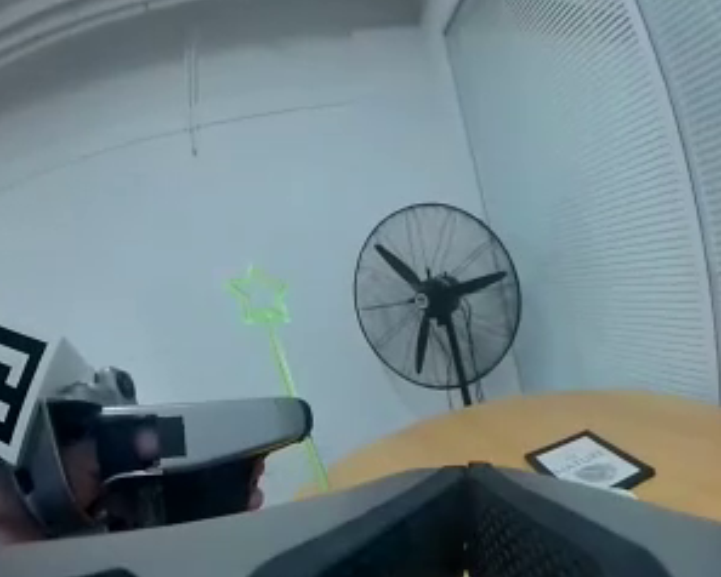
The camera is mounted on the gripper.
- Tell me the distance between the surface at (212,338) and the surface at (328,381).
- 0.614 meters
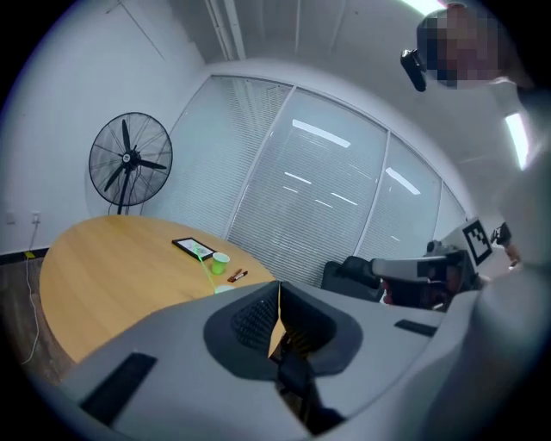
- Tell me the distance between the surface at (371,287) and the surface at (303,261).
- 0.576 meters
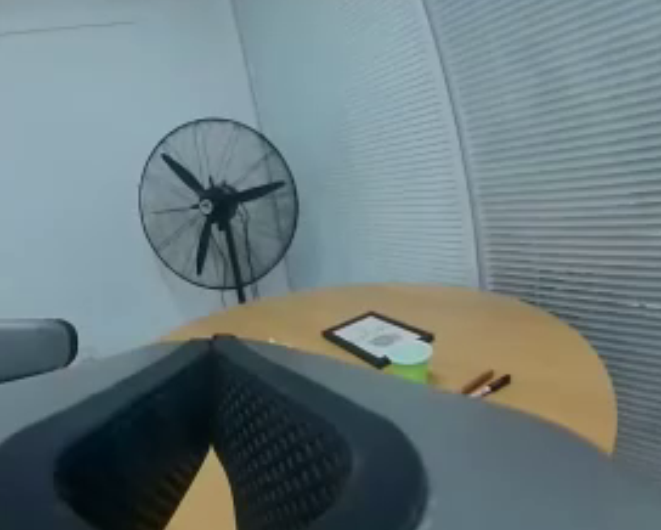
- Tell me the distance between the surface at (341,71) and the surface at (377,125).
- 0.256 meters
